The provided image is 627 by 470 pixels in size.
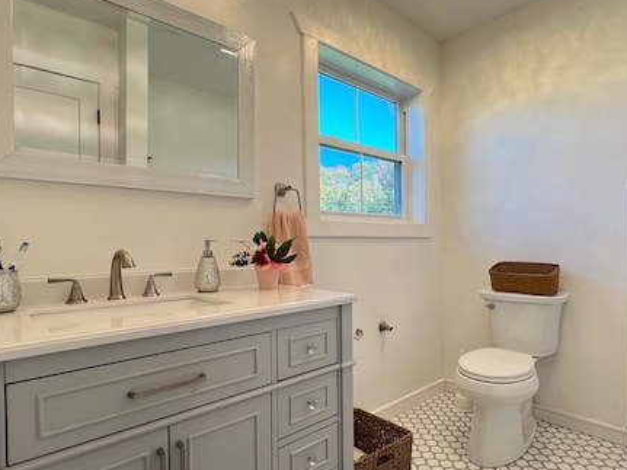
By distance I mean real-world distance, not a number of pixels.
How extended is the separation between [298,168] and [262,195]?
0.80 ft

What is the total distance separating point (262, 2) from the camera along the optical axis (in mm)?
1754

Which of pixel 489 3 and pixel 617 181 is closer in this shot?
pixel 617 181

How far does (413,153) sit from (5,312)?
7.02 ft

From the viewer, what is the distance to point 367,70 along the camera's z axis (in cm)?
220

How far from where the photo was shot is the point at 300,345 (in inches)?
45.7

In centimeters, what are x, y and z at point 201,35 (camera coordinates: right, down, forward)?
(-42, -78, 159)

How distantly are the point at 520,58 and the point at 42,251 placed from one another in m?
2.49

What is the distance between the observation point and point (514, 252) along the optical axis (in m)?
2.16

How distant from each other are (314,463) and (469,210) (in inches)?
71.4

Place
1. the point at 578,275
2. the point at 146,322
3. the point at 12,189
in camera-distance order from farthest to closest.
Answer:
the point at 578,275 → the point at 12,189 → the point at 146,322

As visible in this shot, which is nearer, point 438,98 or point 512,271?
point 512,271

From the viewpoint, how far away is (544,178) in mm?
2033

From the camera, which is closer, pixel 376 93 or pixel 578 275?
pixel 578 275

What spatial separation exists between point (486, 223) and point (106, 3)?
2.12 metres

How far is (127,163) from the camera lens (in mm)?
1422

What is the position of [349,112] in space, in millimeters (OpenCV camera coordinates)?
(237, -723, 2274)

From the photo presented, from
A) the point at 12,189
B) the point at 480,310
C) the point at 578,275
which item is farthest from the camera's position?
the point at 480,310

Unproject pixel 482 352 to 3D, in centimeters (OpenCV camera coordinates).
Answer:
(90, 62, 186)

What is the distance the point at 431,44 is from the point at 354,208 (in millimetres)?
1293

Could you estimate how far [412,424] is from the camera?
210cm

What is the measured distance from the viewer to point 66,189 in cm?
132

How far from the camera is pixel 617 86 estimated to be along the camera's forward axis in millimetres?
1769
